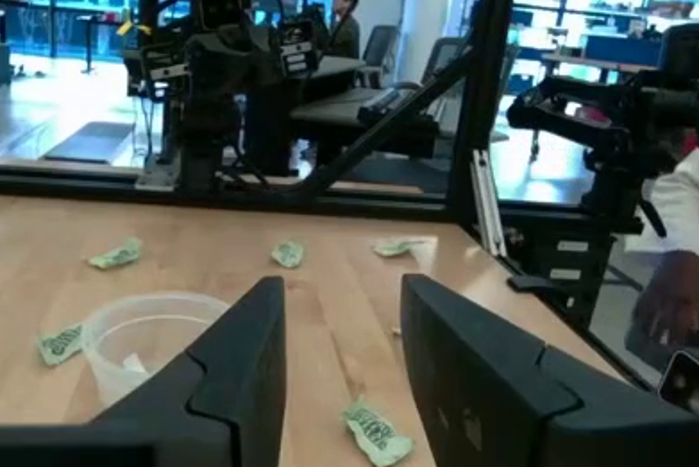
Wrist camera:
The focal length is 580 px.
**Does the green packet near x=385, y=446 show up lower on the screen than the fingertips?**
Yes

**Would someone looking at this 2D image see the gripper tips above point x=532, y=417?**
Yes

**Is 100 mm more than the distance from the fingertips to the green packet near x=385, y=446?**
No

